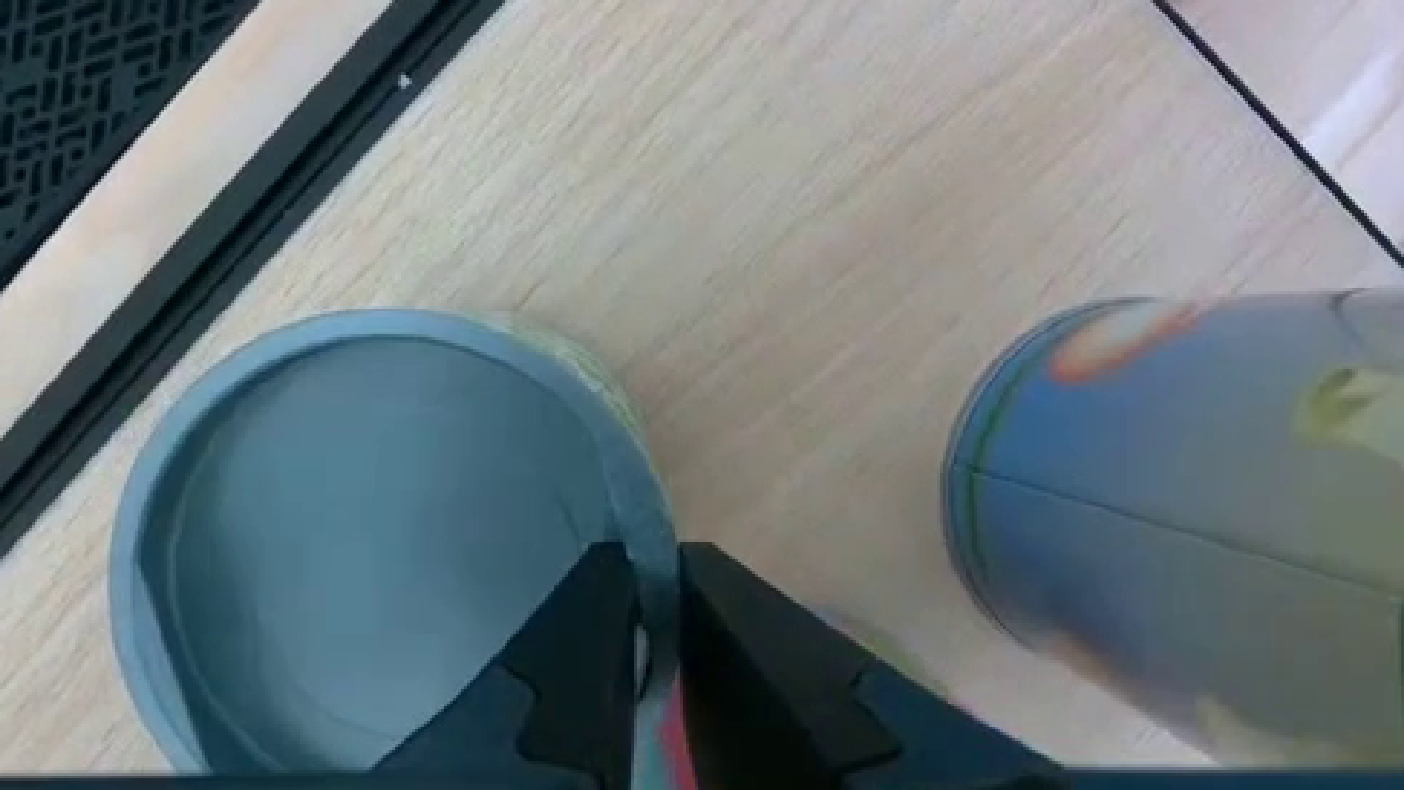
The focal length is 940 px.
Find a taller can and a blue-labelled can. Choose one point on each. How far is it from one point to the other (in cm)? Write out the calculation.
Taller can: pixel (1220, 514), depth ≈ 10.4 cm
Blue-labelled can: pixel (370, 531), depth ≈ 11.9 cm
Offset in the image plane ≈ 9.8 cm
Depth offset = 11.9 - 10.4 = 1.5 cm
Total distance = √(offset in the image plane² + depth offset²) = √(9.8² + 1.5²) = 9.9 cm
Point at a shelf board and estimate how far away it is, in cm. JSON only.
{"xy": [843, 243], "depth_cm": 15.9}
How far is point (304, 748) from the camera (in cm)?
12.1
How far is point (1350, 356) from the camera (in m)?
0.100
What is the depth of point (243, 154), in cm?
17.9
